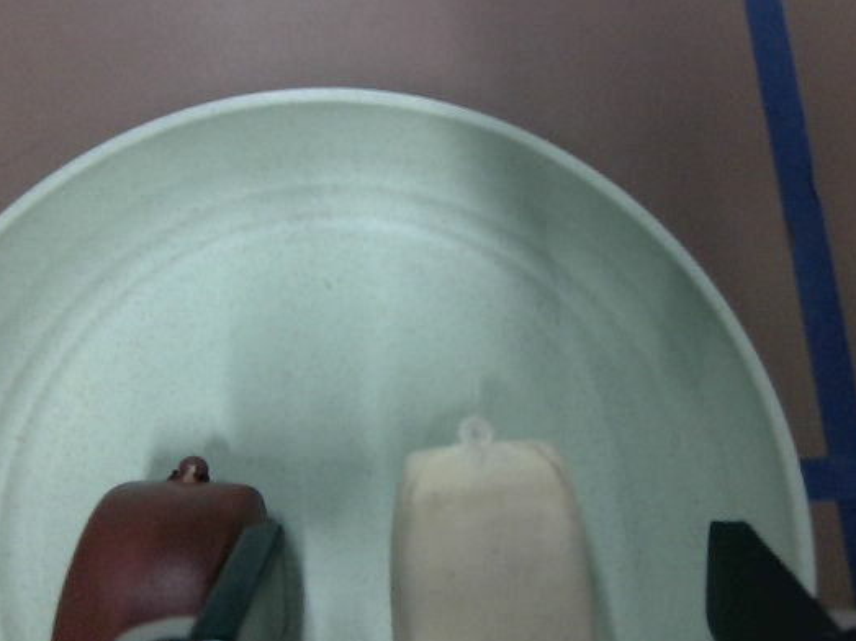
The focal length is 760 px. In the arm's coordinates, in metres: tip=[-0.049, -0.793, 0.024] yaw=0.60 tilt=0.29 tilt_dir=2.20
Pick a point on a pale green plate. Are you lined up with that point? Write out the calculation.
Pale green plate: pixel (277, 285)
Spot straight below the gripper: (489, 540)
Gap right in the image: about -0.050 m
Gap up in the image: about 0.058 m
Image right, in the arm's axes = (cos(yaw), sin(yaw)) = (cos(0.60), sin(0.60)) = (0.825, 0.565)
Image up, in the arm's axes = (-sin(yaw), cos(yaw)) = (-0.565, 0.825)
Move = gap right * image right + gap up * image up = -0.050 * (0.825, 0.565) + 0.058 * (-0.565, 0.825) = (-0.074, 0.020) m
Target = tip + move = (-0.049, -0.793) + (-0.074, 0.020) = (-0.123, -0.773) m
Length of the move = sqrt((-0.074)^2 + 0.020^2) = 0.077 m
Lined up (within 0.02 m)? 0.077 >= 0.02, so no
